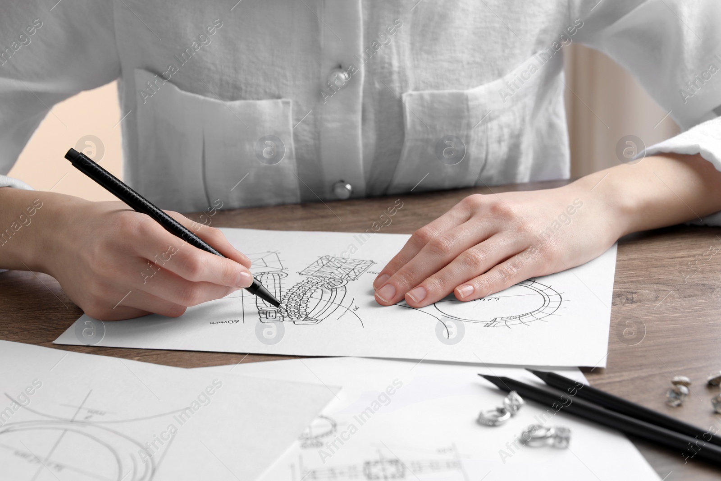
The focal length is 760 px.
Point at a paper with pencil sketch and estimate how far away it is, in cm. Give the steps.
Location: (366, 324)
Opposite edges: (59, 336), (609, 315)
Size in the image = √((609 − 59)² + (336 − 315)²) = 550 px
Physical size ≈ 29.3 cm
Depth = focal length × physical size / size in the image = 760 × 29.3 / 550 = 40.5 cm
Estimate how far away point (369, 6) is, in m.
0.60
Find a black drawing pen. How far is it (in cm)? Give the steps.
Location: (153, 211)
Opposite edges: (67, 153), (281, 304)
Size in the image = √((281 − 67)² + (304 − 153)²) = 262 px
Physical size ≈ 14.0 cm
Depth = focal length × physical size / size in the image = 760 × 14.0 / 262 = 40.6 cm
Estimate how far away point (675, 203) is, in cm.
50.7
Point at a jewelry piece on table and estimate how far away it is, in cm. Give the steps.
Location: (546, 436)
Opposite edges: (521, 436), (570, 437)
Size in the image = √((570 − 521)² + (437 − 436)²) = 49 px
Physical size ≈ 2.0 cm
Depth = focal length × physical size / size in the image = 760 × 2.0 / 49 = 31.0 cm
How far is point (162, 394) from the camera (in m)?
0.34
